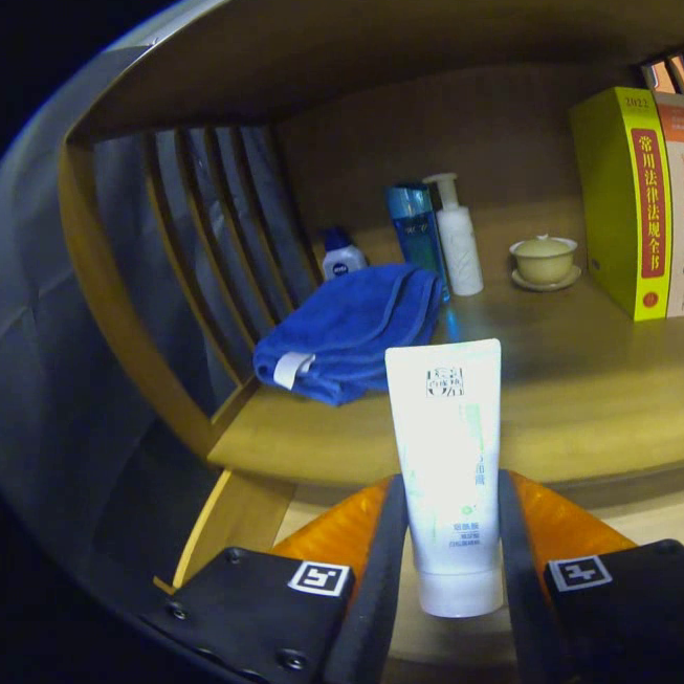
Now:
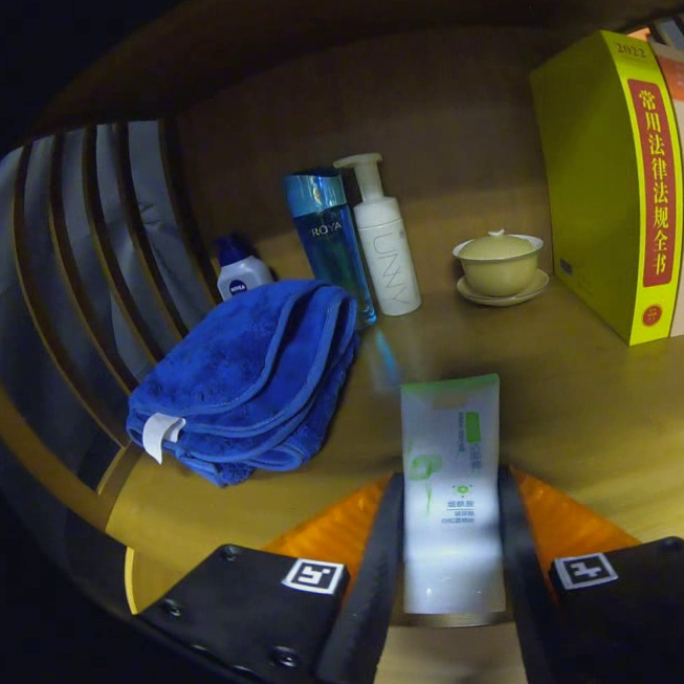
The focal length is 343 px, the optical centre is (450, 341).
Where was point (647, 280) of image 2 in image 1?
[645, 273]
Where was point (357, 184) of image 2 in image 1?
[439, 196]
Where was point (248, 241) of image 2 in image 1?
[348, 233]
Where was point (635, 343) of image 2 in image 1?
[638, 319]
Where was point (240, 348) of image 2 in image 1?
[365, 305]
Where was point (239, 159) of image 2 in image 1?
[338, 167]
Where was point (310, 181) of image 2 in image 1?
[405, 193]
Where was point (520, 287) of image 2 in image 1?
[559, 277]
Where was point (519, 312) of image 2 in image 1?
[557, 296]
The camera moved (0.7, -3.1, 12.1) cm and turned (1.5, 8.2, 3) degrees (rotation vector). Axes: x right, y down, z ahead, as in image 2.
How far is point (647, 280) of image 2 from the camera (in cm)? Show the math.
Same point in image 1: (645, 273)
Lens distortion: too large to triangulate
Depth by eye ≈ 22.3 cm
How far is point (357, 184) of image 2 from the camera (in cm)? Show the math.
Same point in image 1: (439, 196)
Lens distortion: too large to triangulate
Depth by eye ≈ 31.3 cm
